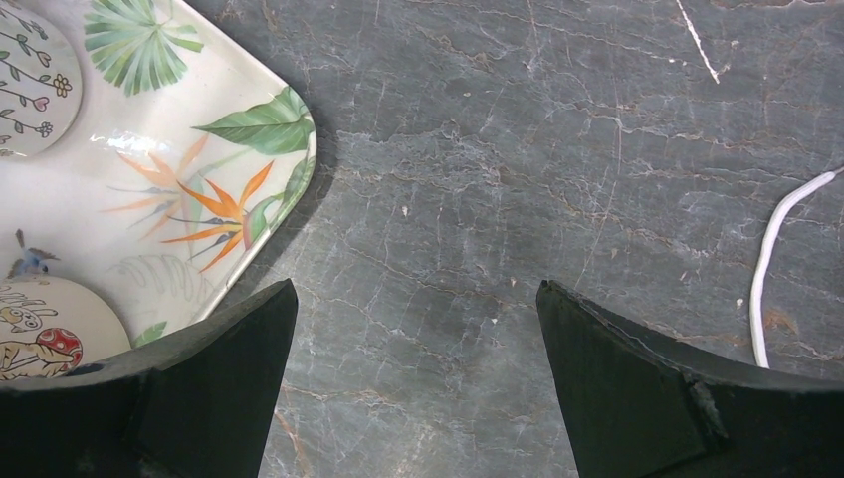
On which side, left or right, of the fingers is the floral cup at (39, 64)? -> left
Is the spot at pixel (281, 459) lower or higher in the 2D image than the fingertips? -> lower
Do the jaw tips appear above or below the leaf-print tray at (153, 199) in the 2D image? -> below
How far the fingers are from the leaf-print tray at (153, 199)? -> about 18.9 centimetres
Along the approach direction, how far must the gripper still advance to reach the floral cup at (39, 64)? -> about 12.8 centimetres
